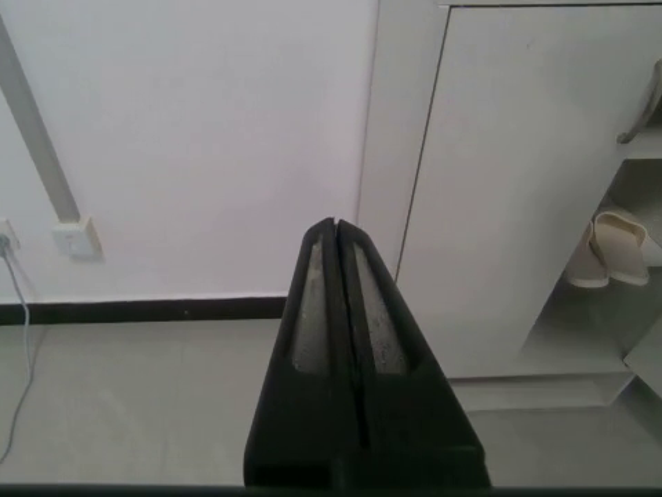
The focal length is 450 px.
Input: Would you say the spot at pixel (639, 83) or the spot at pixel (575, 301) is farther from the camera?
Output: spot at pixel (575, 301)
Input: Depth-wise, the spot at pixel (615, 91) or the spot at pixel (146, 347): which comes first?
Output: spot at pixel (615, 91)
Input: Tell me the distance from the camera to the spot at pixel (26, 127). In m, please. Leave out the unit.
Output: 0.570
